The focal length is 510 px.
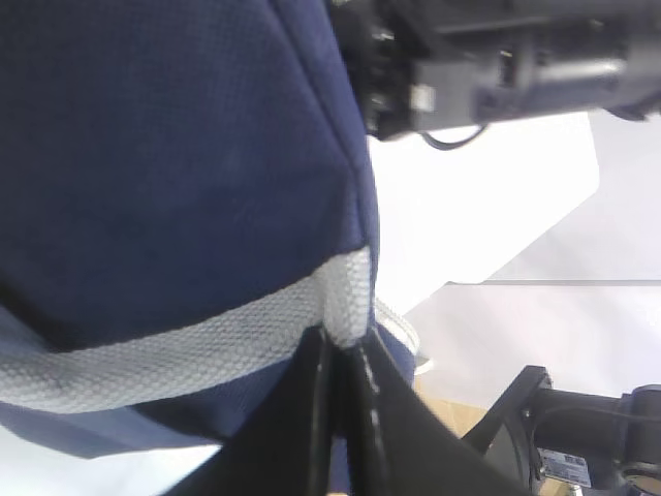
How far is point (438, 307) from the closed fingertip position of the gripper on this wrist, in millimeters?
1192

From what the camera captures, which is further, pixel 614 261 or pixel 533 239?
pixel 614 261

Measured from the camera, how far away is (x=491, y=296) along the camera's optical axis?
3.770 ft

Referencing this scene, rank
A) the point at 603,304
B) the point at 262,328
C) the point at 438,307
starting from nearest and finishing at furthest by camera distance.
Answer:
1. the point at 262,328
2. the point at 603,304
3. the point at 438,307

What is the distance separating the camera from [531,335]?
1.146 meters

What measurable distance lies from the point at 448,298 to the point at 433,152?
2.626ft

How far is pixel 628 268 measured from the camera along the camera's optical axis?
94.2cm

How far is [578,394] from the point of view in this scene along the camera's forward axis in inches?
22.48

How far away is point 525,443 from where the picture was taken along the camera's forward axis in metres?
0.579

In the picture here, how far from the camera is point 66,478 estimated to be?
258 mm

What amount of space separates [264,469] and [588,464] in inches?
22.97

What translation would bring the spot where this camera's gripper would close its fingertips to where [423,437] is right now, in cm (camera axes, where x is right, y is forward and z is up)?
(1.1, -4.7, 0.2)

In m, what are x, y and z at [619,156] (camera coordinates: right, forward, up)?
(0.478, 0.850, 0.122)

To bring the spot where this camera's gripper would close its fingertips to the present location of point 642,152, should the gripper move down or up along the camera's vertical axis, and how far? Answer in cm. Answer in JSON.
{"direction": "up", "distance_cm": 15.7}

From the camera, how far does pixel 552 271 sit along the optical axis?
1.036 m

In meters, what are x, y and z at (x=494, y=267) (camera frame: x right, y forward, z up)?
(0.180, 0.561, -0.041)

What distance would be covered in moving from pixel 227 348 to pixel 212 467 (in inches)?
1.76

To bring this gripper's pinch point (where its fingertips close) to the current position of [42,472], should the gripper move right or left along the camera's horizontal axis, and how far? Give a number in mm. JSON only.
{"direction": "left", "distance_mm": 144}

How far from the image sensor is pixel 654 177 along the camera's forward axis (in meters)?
0.836

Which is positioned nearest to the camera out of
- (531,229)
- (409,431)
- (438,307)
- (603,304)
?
(409,431)

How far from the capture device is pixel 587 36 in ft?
0.588

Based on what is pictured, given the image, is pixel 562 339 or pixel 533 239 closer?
pixel 533 239

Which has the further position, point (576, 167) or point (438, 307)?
point (438, 307)

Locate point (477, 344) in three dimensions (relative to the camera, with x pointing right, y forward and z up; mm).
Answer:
(364, 1263, -283)

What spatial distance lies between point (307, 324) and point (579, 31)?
146 mm

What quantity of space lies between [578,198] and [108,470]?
0.687 m

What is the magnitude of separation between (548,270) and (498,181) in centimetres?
54.4
